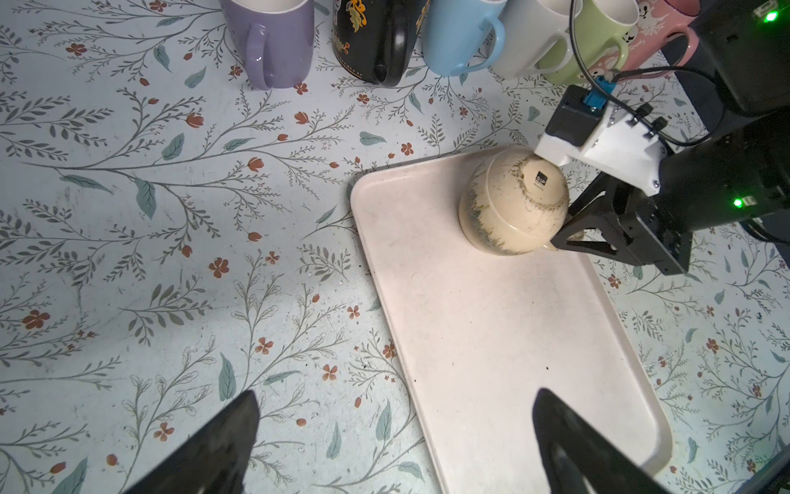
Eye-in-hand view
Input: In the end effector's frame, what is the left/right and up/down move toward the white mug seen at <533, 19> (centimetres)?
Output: Right: 16.7 centimetres, then up: 16.6 centimetres
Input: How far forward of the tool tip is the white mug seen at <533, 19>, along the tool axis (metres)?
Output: 0.348 metres
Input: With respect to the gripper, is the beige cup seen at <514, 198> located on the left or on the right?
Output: Right
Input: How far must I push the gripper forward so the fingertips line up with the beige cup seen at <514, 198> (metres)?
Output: 0.192 metres
